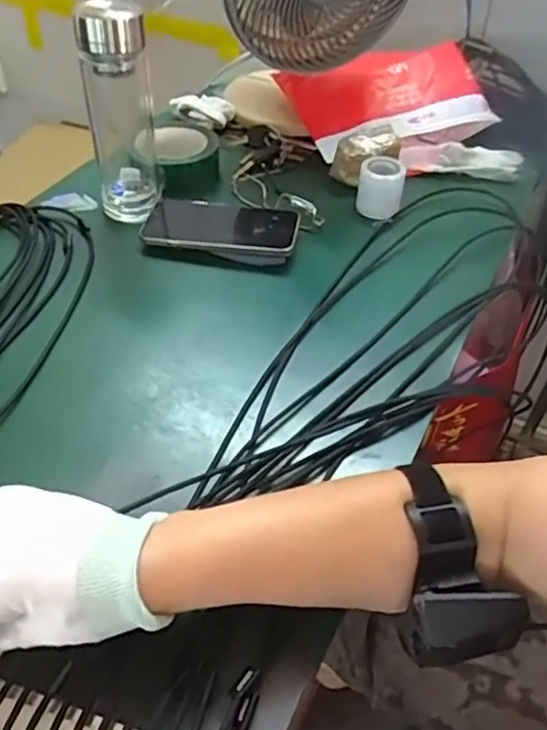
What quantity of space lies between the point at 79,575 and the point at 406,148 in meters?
0.621

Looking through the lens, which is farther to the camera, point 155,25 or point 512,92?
point 155,25

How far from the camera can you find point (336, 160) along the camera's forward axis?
28.65 inches

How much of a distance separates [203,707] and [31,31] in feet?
5.337

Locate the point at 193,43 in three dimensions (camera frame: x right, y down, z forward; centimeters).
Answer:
(-16.5, -66.1, 126.4)

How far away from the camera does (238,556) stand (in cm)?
35.3

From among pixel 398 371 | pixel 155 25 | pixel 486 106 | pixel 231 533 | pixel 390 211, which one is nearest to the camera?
pixel 231 533

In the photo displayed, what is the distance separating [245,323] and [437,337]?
0.177 m

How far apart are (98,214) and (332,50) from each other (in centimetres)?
35.5

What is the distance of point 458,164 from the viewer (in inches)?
29.86

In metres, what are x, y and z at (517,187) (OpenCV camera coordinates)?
(0.304, -0.222, 0.769)

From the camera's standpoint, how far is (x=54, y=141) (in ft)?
4.076

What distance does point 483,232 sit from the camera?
66.6 centimetres

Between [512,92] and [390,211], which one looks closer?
[390,211]

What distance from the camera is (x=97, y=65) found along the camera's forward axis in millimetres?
572

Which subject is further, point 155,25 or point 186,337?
point 155,25

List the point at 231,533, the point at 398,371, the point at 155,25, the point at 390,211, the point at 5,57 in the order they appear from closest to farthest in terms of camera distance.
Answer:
the point at 231,533, the point at 398,371, the point at 390,211, the point at 155,25, the point at 5,57

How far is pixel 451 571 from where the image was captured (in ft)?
1.172

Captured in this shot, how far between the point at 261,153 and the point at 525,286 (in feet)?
1.139

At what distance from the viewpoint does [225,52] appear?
1215 mm

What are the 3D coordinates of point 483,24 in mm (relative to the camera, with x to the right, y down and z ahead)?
(341, -554, 997)

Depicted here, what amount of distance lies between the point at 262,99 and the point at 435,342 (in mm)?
482

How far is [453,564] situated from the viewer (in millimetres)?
357
